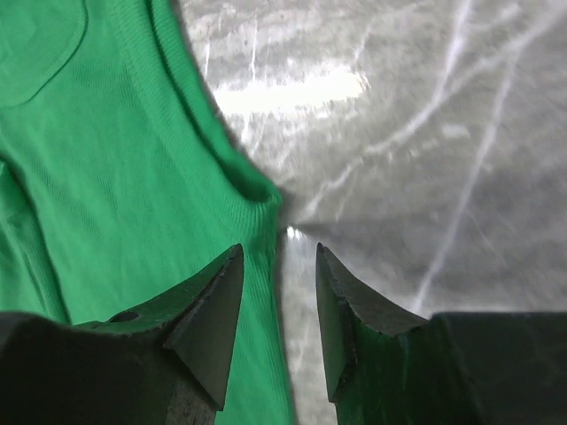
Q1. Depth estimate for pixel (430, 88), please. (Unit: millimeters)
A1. 128 mm

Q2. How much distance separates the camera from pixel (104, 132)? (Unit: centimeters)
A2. 19.0 cm

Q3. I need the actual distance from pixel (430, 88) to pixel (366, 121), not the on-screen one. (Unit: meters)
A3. 0.026 m

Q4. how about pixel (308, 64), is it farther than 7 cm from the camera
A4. Yes

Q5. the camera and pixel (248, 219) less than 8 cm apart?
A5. No

